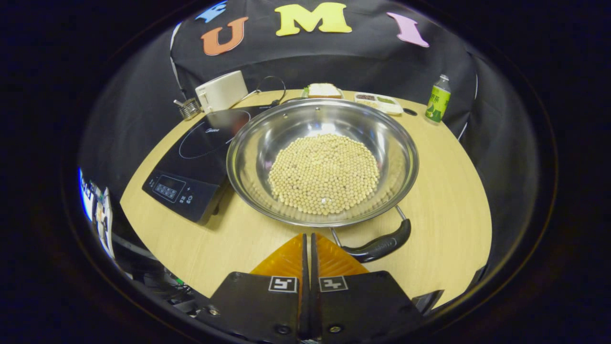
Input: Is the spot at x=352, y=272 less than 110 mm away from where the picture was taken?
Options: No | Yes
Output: Yes
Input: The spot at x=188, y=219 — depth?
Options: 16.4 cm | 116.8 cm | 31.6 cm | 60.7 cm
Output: 16.4 cm
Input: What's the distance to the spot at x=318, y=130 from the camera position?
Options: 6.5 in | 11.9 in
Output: 11.9 in
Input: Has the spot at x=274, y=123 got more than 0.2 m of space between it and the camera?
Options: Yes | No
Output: Yes
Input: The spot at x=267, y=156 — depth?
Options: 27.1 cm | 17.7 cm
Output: 27.1 cm
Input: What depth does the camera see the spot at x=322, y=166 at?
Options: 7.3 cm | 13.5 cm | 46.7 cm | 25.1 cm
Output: 25.1 cm
